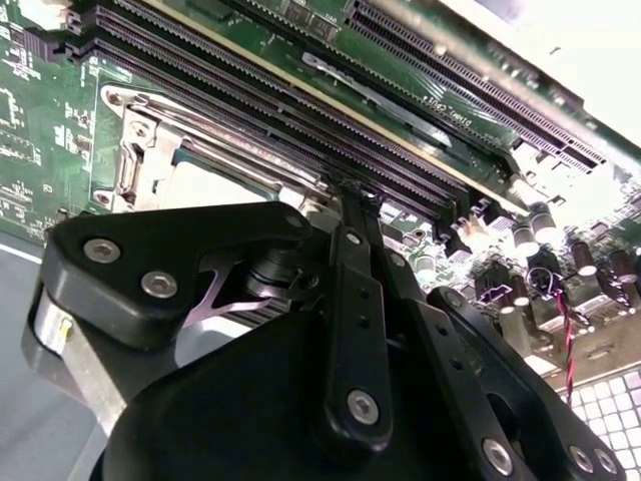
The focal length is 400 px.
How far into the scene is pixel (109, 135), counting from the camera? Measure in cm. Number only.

15.2

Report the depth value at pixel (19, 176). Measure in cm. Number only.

17.7

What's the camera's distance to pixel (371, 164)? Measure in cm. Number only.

14.1

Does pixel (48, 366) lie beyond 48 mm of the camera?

yes

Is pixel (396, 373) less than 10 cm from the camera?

yes

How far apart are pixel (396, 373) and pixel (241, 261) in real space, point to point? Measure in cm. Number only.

4.6

